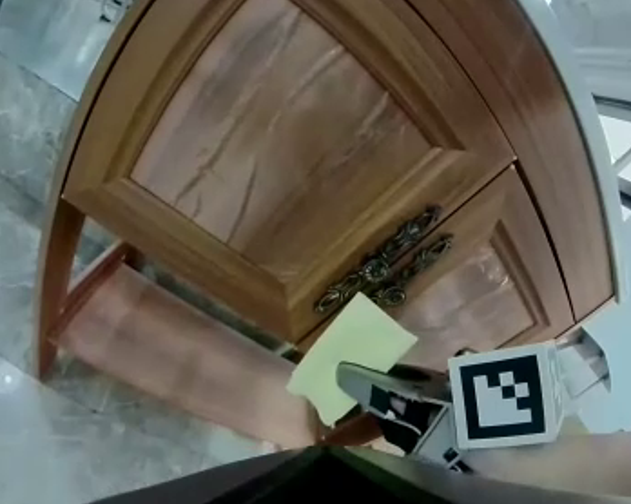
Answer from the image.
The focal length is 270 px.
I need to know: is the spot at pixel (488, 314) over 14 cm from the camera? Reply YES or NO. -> YES
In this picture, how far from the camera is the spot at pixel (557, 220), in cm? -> roughly 22.2 cm
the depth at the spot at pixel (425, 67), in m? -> roughly 0.173 m
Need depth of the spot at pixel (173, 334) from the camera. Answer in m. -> roughly 0.466 m
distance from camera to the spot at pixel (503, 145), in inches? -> roughly 7.7 in
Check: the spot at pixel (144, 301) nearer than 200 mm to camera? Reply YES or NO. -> NO
